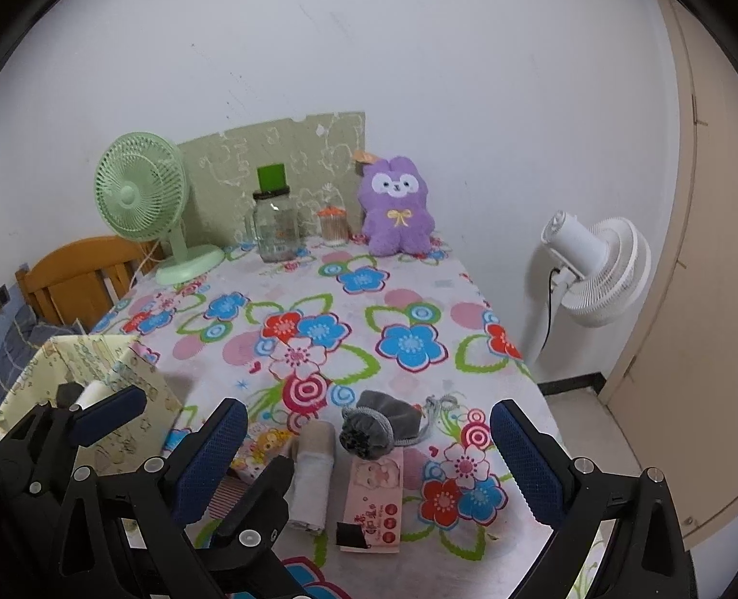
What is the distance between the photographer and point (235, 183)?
60.0cm

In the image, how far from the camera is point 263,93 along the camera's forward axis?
498 millimetres

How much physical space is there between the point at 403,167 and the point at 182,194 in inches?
16.99

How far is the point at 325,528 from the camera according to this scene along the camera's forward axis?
16.1cm

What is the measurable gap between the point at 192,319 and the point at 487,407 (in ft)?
1.368

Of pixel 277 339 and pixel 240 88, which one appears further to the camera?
pixel 240 88

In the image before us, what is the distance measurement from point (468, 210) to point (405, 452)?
59.7 centimetres

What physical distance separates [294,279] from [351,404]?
0.283 m

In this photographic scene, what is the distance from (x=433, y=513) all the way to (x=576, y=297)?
1.998 feet

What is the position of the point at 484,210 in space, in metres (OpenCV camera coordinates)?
(0.280, -0.219, 0.662)

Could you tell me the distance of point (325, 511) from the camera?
0.166 m

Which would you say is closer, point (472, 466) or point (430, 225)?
point (472, 466)

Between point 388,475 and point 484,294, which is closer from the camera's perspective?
point 388,475

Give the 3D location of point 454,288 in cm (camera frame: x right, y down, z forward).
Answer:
(13.1, -1.8, 44.1)

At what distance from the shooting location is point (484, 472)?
193mm

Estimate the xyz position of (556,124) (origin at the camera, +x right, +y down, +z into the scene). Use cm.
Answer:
(46.5, -44.8, 53.5)

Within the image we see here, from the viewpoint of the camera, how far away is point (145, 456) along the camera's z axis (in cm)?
17.7

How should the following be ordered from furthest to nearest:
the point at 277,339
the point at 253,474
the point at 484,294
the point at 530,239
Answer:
1. the point at 484,294
2. the point at 530,239
3. the point at 277,339
4. the point at 253,474

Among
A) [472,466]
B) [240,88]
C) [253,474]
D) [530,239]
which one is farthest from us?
[530,239]

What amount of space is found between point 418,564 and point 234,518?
5.81 inches

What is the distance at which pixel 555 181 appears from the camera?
61.4cm

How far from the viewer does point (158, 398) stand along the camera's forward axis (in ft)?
0.703

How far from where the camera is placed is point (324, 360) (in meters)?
0.317
